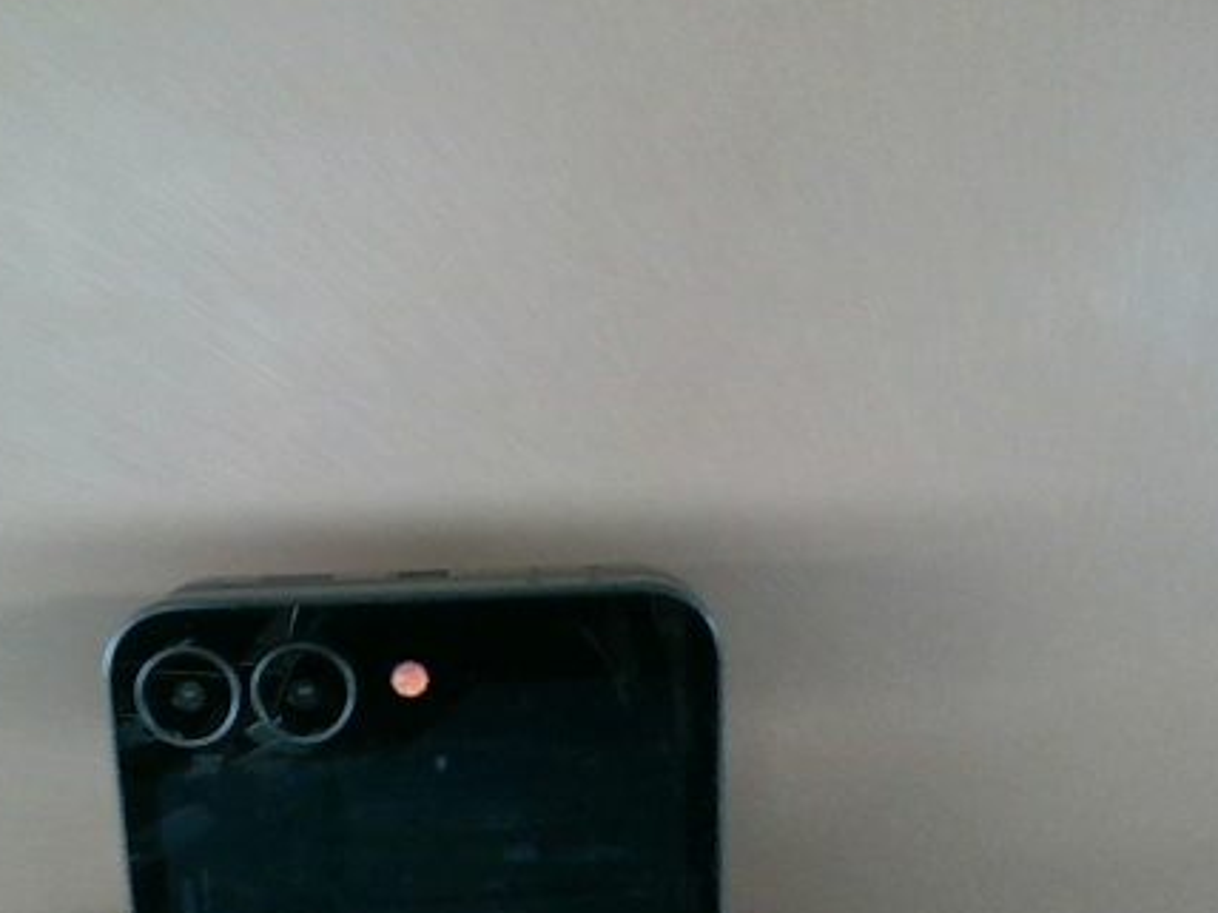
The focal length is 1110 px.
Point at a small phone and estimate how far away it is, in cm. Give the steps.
Pixel: (419, 794)
Edges: (133, 903), (719, 886)
Size in pixels = √((719 − 133)² + (903 − 886)²) = 586 px
Actual size ≈ 6.9 cm
Depth = focal length × actual size ÷ size in pixels = 1110 × 6.9 ÷ 586 = 13.1 cm
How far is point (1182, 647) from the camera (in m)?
0.190
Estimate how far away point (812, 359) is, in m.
0.176
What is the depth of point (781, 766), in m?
0.182
